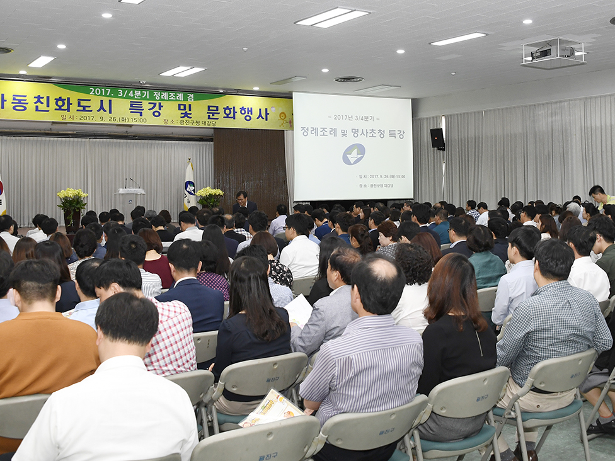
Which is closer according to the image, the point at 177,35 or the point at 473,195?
the point at 177,35

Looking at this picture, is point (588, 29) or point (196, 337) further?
point (588, 29)

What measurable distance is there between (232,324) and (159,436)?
1320 millimetres

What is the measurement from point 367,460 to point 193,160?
1332cm

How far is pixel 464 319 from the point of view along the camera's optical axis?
9.57 ft

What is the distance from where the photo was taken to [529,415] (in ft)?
10.6

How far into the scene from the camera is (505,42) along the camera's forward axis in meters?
10.0

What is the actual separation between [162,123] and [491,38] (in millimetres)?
7140

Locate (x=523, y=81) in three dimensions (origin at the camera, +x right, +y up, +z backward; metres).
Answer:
(4.71, 3.24, -14.02)

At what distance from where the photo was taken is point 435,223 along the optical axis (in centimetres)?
907

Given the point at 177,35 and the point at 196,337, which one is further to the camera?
the point at 177,35

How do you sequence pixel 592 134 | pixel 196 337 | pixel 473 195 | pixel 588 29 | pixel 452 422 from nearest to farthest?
pixel 452 422, pixel 196 337, pixel 588 29, pixel 592 134, pixel 473 195

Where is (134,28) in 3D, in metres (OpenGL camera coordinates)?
(-2.35, 2.76, -9.06)

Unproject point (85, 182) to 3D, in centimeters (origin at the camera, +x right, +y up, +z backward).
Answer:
(-473, 102, -1426)

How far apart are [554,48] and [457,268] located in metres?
7.53

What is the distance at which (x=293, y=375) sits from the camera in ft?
10.6

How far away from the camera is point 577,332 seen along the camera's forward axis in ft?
10.6

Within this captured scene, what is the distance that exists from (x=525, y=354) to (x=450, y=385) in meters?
0.85

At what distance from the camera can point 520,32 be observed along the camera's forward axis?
30.6ft

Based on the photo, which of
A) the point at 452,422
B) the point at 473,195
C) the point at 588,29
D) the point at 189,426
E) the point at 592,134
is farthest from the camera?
the point at 473,195

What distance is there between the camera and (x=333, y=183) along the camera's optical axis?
601 inches

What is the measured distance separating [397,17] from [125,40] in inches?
160

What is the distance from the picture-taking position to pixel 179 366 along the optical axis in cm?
321
